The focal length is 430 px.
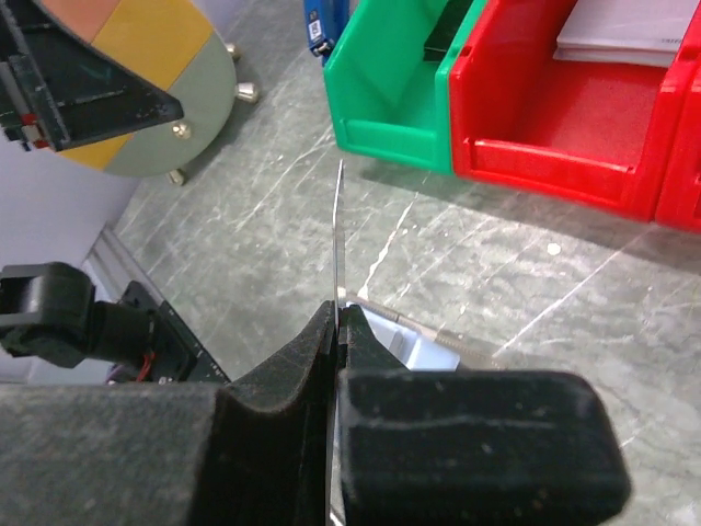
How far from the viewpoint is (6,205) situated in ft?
1.998

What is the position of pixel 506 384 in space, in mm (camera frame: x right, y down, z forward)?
(12, 10, 33)

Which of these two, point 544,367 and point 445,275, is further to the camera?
point 445,275

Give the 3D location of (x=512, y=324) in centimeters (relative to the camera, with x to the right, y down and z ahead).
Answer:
(9.4, 4.0, 26.5)

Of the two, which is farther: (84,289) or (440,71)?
(84,289)

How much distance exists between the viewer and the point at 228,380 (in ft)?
1.320

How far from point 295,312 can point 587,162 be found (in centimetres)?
25.6

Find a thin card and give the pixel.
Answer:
[337,236]

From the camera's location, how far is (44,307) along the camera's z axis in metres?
0.379

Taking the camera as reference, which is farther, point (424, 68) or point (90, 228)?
point (90, 228)

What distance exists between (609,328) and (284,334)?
251 mm

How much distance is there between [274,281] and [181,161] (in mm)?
245

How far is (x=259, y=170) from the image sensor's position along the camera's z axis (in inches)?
19.27

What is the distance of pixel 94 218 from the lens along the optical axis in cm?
69.1

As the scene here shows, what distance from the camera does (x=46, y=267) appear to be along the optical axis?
0.402 meters

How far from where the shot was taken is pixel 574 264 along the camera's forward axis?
0.255 m

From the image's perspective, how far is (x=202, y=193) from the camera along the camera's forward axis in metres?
0.549

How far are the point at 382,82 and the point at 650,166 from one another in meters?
0.233
